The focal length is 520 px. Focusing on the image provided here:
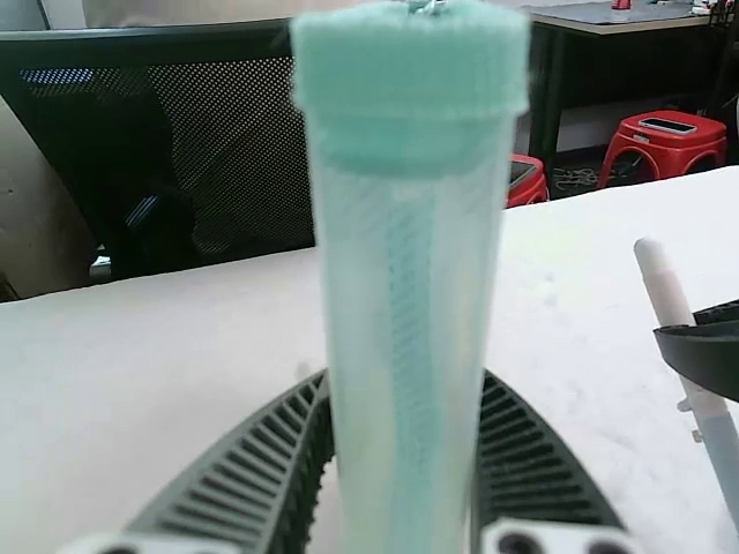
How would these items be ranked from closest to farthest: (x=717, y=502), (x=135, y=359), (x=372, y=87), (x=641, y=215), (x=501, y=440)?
(x=372, y=87) < (x=501, y=440) < (x=717, y=502) < (x=135, y=359) < (x=641, y=215)

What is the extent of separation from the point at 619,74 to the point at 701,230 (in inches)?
76.43

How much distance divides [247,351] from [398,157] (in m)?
0.295

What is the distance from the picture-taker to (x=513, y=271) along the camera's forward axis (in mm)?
444

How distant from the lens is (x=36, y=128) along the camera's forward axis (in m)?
0.511

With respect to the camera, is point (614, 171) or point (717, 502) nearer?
point (717, 502)

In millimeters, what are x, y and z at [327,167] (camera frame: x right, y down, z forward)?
(-7, -18, 82)

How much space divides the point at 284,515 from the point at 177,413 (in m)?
0.248

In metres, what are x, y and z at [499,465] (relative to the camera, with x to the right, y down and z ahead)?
(0.024, 0.034, 0.097)

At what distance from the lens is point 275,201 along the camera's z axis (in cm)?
63.8

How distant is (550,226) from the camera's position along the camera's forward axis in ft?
1.659

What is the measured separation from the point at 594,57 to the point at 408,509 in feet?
7.650

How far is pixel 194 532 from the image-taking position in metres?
0.083

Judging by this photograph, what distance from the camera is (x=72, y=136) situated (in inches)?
20.73

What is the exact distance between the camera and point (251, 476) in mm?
94

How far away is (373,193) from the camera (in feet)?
0.260

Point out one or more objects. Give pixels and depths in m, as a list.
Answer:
- pouch (410, 266): 0.084 m

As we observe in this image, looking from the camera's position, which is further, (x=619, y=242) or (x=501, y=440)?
(x=619, y=242)
